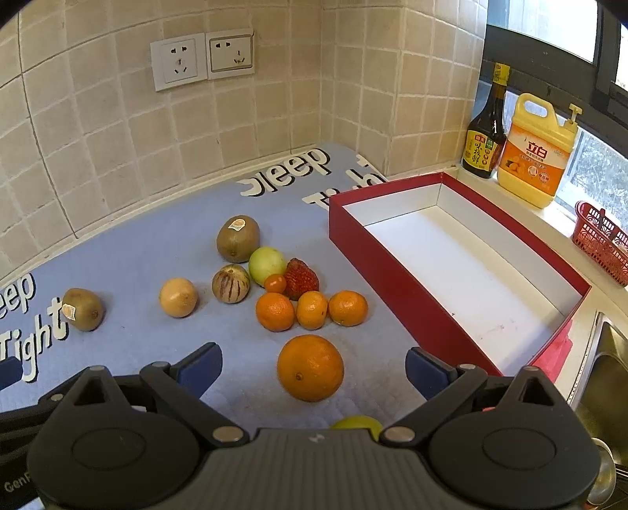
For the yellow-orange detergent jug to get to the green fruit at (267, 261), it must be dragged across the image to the left.
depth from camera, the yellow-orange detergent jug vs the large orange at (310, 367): farther
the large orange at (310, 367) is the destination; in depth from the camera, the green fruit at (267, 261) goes closer
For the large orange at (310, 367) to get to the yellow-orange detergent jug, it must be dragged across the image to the right.
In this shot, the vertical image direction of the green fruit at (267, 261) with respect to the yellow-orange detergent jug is down.
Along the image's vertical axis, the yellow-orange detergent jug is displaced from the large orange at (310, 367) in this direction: up.
